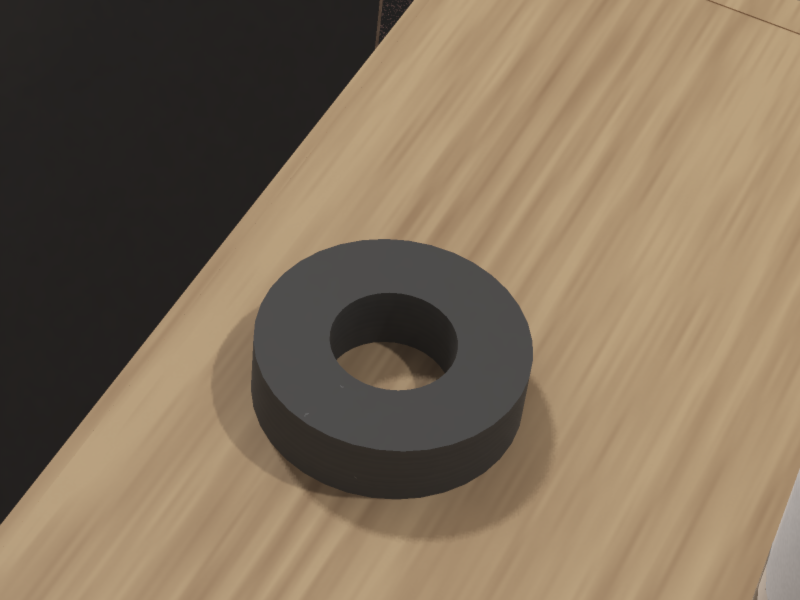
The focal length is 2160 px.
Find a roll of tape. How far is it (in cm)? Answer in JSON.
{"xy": [370, 420], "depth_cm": 51.9}
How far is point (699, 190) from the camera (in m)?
0.609
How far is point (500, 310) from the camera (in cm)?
54.6
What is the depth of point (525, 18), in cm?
65.3
